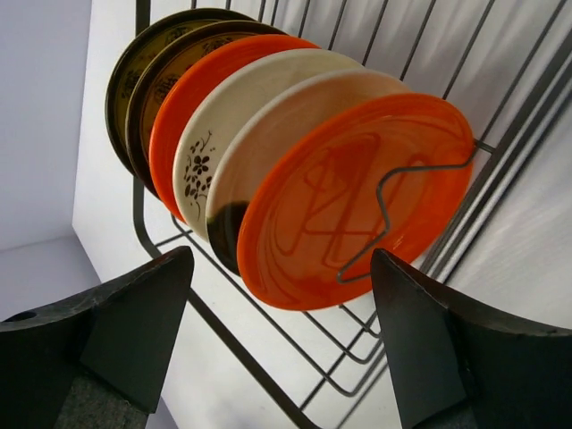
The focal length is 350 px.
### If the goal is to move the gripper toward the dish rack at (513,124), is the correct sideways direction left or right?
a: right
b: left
a: right

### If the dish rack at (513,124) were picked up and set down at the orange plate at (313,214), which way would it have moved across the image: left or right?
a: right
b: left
b: left

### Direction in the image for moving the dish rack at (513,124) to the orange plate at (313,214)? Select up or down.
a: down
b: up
a: down

